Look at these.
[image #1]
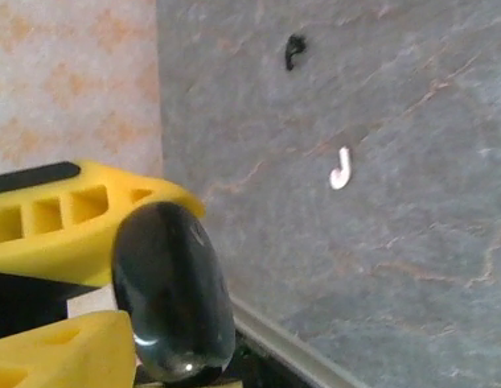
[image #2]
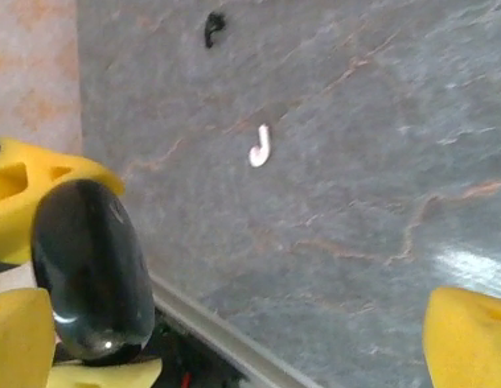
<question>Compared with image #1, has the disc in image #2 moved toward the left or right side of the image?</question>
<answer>left</answer>
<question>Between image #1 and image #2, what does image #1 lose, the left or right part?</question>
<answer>right</answer>
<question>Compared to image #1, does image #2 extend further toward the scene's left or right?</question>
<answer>right</answer>
